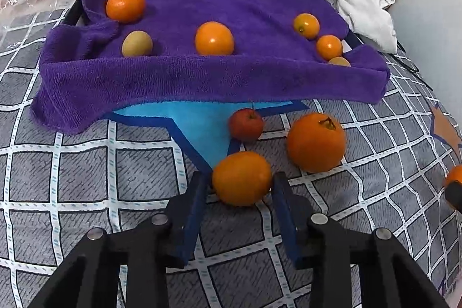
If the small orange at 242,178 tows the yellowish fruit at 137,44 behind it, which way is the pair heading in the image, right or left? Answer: right
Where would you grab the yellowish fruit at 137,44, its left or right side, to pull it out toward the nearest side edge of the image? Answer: left
